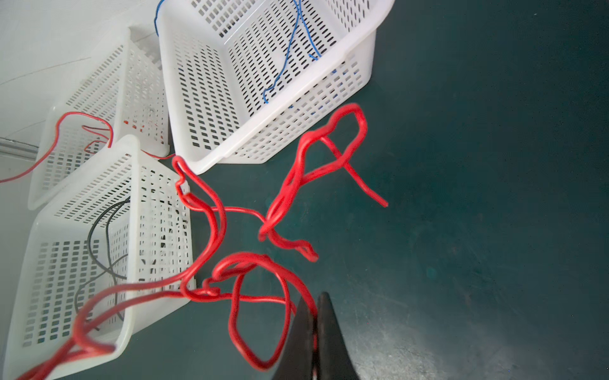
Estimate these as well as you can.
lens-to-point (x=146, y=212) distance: 10.8 inches
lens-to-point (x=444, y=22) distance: 9.6 inches
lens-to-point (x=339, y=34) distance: 11.8 inches
